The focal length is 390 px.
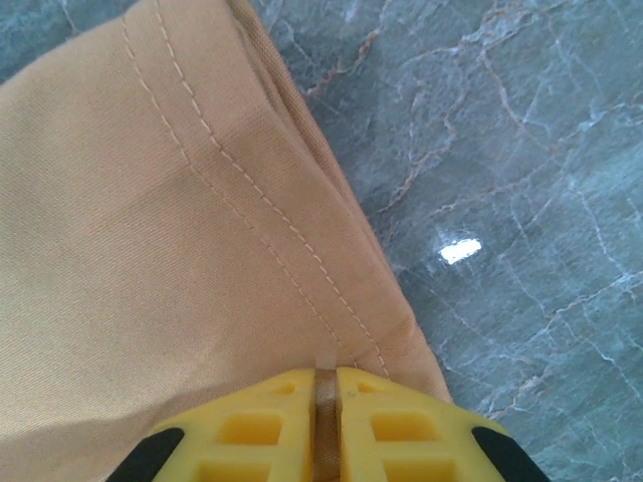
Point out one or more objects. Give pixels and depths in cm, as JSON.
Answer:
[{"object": "stitched hem", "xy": [301, 261], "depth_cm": 8.6}]

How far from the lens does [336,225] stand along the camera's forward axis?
84mm

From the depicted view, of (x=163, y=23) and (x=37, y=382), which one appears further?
(x=37, y=382)

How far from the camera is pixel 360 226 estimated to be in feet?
0.276

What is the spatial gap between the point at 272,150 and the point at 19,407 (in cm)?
8.8

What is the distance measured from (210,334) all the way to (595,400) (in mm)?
104

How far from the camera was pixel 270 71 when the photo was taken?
7.3 cm

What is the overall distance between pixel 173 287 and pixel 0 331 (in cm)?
4.1

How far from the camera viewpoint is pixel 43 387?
0.093 m

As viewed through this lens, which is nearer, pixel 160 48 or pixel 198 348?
pixel 160 48

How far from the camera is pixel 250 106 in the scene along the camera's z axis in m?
0.073

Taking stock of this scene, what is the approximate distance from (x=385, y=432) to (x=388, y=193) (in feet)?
0.153

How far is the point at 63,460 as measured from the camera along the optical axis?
0.101 m

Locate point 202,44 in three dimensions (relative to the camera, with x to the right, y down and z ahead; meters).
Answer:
(-0.022, -0.035, 0.070)

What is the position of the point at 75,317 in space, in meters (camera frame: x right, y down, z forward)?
(-0.056, 0.018, 0.088)

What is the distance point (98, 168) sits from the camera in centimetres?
7.7

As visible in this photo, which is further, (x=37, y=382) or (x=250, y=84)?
(x=37, y=382)

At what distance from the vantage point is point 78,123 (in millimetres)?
74
